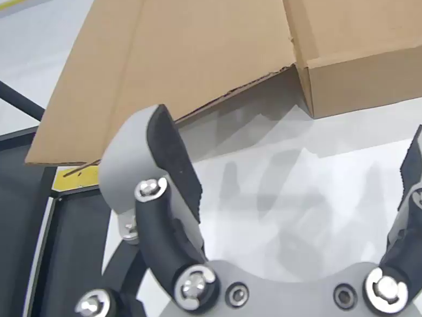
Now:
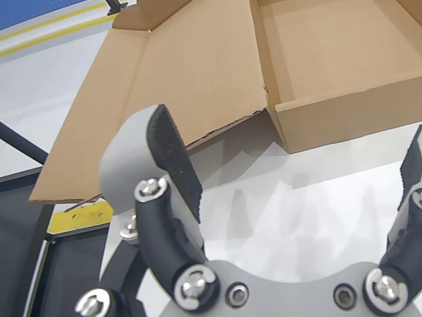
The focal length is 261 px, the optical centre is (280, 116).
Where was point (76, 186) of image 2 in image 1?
[75, 150]
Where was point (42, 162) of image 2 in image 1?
[40, 121]
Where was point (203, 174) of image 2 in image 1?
[219, 137]
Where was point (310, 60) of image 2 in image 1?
[335, 13]
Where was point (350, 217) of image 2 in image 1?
[384, 192]
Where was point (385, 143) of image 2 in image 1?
out of view
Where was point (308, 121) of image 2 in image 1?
[341, 83]
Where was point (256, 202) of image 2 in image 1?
[276, 171]
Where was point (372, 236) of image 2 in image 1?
hidden
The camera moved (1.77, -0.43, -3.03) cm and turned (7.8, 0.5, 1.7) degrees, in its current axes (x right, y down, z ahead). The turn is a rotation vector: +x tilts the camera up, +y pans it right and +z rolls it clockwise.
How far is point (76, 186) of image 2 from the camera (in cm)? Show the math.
Same point in image 1: (75, 150)
Lens distortion: too large to triangulate
Depth by eye ≈ 25.2 cm
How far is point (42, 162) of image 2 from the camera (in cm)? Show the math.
Same point in image 1: (40, 121)
Lens distortion: too large to triangulate
Depth by eye ≈ 50.1 cm
